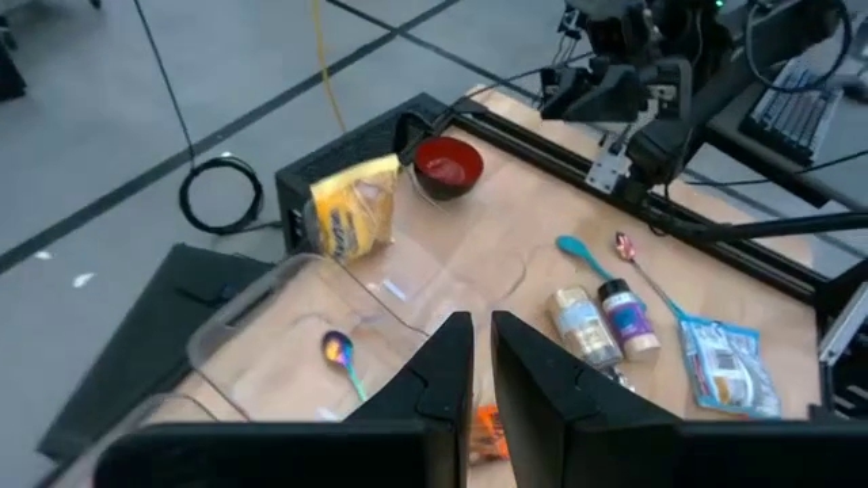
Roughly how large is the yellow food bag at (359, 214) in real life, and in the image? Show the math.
Physical size ≈ 11.8 cm
Edge pixels: (353, 166), (365, 252)
Apparent size = sqrt((365 - 353)^2 + (252 - 166)^2) = 87 px
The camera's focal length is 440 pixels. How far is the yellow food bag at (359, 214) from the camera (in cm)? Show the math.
Depth = focal length * physical size / apparent size = 440 * 11.8 / 87 = 59.7 cm
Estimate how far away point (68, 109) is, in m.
1.876
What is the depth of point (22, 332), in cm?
126.6
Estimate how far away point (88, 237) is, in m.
1.500
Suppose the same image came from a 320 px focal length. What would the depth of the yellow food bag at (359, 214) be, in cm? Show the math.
Depth = focal length * physical size / apparent size = 320 * 11.8 / 87 = 43.4 cm
